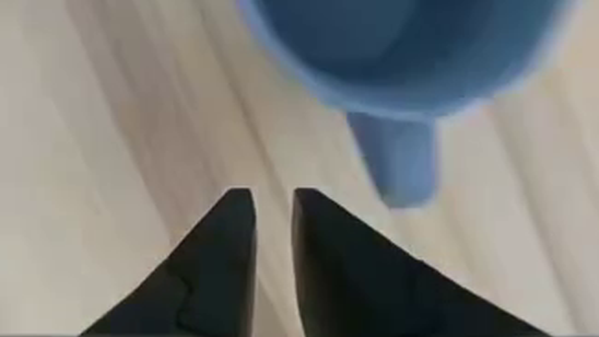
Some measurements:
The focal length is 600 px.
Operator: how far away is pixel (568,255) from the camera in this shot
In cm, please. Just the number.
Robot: 28.1
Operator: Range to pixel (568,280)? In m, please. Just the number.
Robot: 0.284
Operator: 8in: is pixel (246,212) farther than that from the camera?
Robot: nope
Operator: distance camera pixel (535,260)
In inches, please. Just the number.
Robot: 11.0
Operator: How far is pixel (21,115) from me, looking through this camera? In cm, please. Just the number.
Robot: 23.1
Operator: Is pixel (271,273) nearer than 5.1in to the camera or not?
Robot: nope
